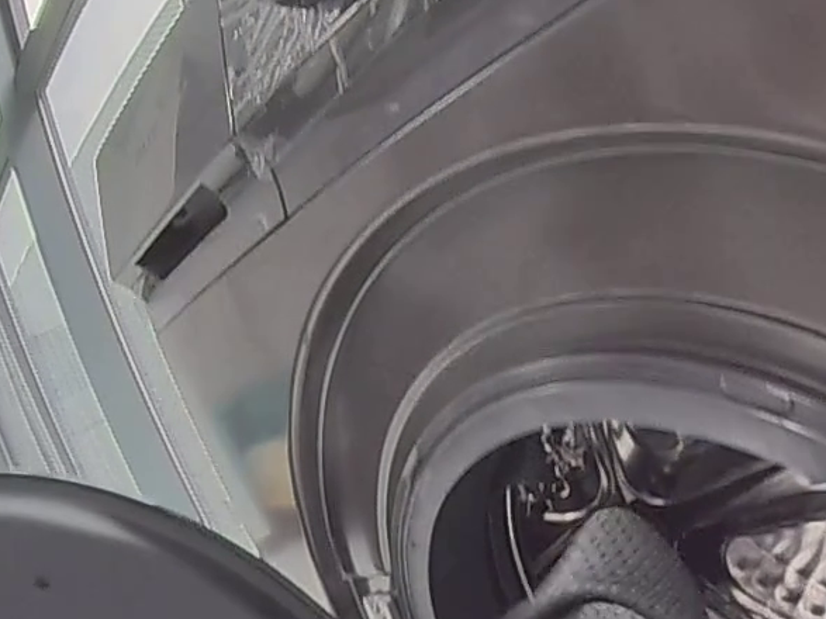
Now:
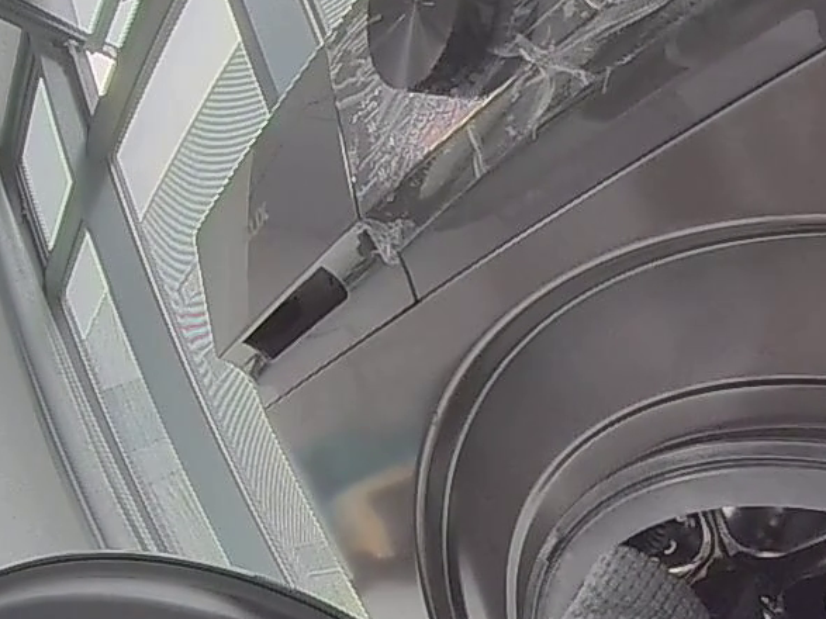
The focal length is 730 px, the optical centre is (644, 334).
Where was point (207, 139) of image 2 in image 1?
[141, 80]
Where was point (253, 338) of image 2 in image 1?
[144, 259]
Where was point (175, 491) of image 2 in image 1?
[97, 441]
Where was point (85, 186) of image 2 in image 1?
[12, 122]
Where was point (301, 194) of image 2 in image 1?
[187, 114]
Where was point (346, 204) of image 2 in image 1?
[225, 121]
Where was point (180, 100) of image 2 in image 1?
[114, 37]
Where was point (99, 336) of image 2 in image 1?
[23, 280]
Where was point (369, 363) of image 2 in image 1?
[247, 283]
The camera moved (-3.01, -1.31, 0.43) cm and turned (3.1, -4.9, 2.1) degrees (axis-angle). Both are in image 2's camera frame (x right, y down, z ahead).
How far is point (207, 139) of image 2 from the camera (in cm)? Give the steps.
In image 1: (141, 80)
Lens distortion: too large to triangulate
Depth: about 181.5 cm
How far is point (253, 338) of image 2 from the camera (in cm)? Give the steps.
In image 1: (144, 259)
Lens distortion: too large to triangulate
Depth: about 37.4 cm
